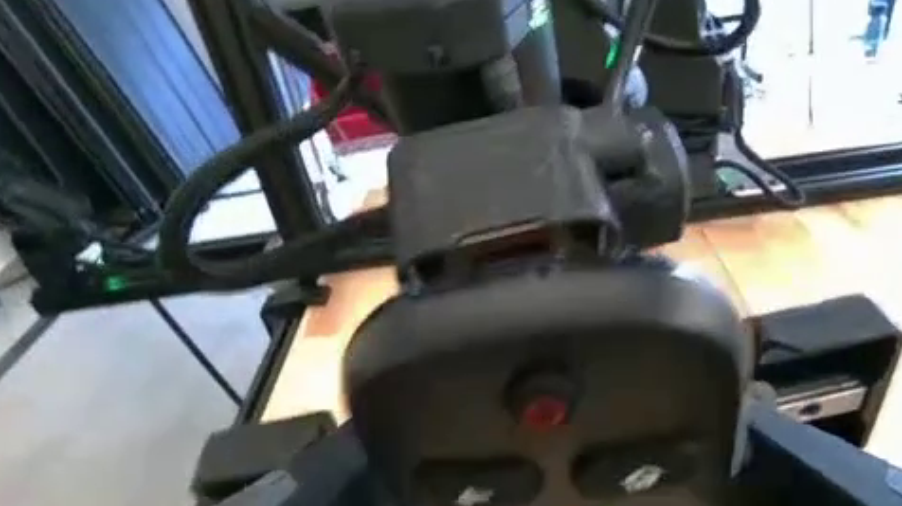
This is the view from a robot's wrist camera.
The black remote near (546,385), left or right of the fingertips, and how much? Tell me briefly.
About 0.8 cm left.
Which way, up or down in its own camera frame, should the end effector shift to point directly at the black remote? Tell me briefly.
Looks like up.
